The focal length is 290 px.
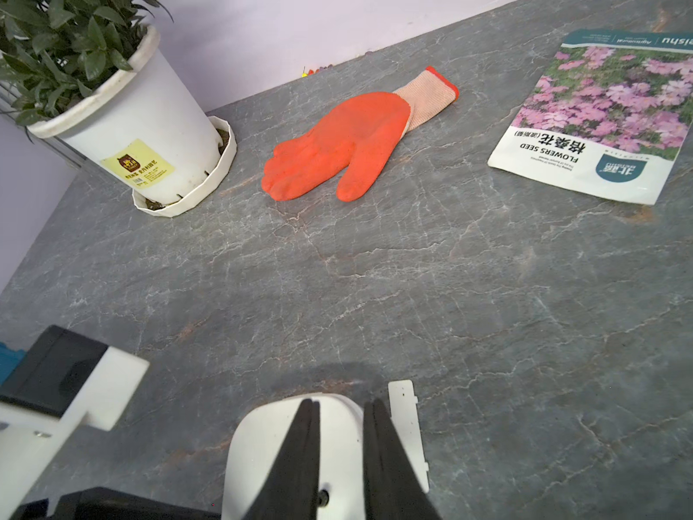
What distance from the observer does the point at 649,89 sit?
236 mm

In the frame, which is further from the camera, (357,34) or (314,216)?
(357,34)

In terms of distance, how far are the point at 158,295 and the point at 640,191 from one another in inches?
17.34

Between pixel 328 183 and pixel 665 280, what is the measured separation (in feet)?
0.88

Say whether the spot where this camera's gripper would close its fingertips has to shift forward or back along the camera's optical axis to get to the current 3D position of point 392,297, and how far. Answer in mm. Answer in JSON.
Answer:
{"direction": "forward", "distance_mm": 138}

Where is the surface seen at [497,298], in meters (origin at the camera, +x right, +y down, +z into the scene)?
(0.106, 0.025, 0.210)

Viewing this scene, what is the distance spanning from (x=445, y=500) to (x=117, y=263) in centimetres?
43.2

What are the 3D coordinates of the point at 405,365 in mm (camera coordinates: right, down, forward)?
(41, 69, 209)

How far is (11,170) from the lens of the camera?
498 millimetres

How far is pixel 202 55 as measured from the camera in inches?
17.58

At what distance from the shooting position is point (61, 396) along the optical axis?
0.391 ft

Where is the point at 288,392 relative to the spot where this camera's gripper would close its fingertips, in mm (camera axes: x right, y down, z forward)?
(-43, 47, 131)

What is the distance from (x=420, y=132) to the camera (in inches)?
12.05

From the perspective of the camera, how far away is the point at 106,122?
0.28 m

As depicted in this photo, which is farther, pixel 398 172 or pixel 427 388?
pixel 398 172

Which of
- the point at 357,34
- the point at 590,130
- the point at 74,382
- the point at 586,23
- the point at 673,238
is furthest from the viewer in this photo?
the point at 357,34

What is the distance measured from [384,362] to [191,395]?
173 millimetres

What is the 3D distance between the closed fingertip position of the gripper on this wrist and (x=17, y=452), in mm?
126

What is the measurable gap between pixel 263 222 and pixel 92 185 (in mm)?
425

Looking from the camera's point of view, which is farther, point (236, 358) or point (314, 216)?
point (314, 216)

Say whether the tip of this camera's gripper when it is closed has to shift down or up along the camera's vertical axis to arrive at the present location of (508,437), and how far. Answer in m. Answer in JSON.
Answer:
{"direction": "down", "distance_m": 0.047}

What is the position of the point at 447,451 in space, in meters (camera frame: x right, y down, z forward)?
(0.060, 0.107, 0.180)

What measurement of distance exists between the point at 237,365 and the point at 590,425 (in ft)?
0.80

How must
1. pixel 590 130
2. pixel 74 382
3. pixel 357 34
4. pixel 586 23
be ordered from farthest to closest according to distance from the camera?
pixel 357 34 > pixel 586 23 > pixel 590 130 > pixel 74 382

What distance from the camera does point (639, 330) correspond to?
0.582ft

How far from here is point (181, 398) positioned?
255 mm

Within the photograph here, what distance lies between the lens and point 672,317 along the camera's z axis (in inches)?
6.90
